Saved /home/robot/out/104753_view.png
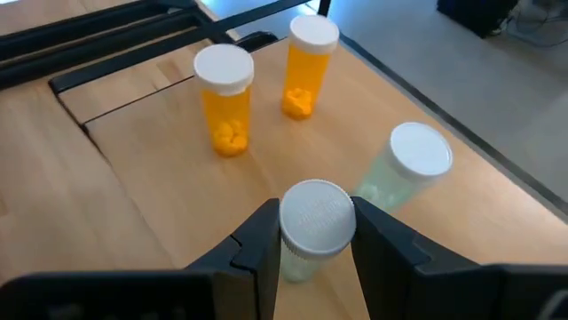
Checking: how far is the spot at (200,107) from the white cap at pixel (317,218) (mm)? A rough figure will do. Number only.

131

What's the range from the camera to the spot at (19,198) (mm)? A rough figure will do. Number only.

286

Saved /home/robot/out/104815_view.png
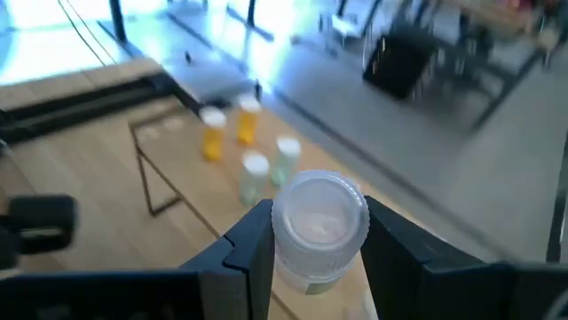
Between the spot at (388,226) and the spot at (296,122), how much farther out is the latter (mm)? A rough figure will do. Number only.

2105

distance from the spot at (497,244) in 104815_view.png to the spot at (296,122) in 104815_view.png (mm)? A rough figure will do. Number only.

1523

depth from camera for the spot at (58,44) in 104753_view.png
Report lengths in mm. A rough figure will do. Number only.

402

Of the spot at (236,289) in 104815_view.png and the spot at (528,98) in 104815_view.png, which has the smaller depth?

spot at (236,289) in 104815_view.png

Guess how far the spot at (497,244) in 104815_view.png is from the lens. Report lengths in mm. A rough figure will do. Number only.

1734

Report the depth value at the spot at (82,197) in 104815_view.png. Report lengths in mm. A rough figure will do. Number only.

444

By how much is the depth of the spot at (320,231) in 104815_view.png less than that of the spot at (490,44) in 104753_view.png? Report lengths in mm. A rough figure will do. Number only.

2070

